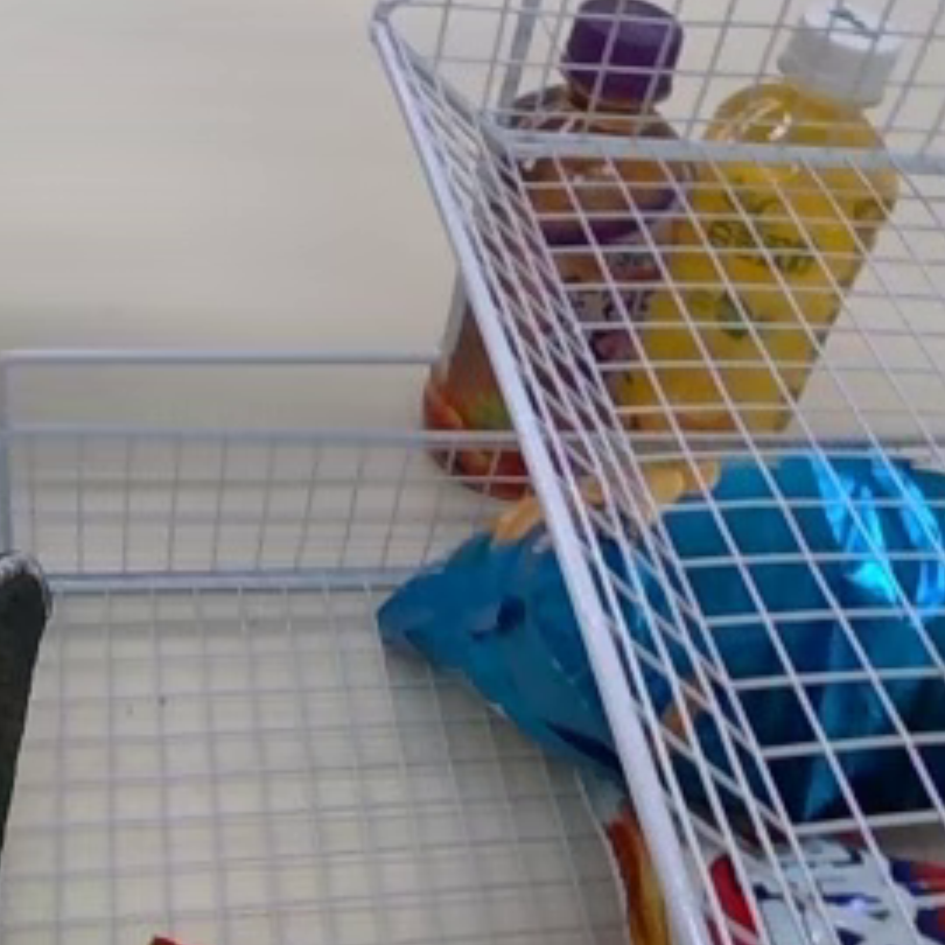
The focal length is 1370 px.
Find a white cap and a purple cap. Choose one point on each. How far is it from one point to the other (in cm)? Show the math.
White cap: pixel (838, 57), depth ~ 35.2 cm
Purple cap: pixel (621, 57), depth ~ 31.5 cm
Gap across the image ~ 6.3 cm
Depth gap = 35.2 - 31.5 = 3.7 cm
Total distance = sqrt(gap across the image**2 + depth gap**2) = sqrt(6.3**2 + 3.7**2) = 7.3 cm
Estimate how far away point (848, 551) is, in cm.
28.2
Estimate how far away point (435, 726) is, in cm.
35.3
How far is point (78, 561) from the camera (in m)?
0.379
